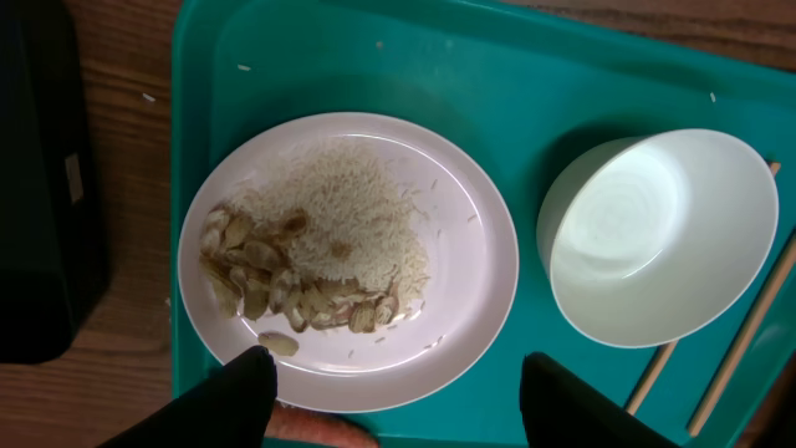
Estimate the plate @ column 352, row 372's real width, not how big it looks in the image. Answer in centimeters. 18.6 cm.
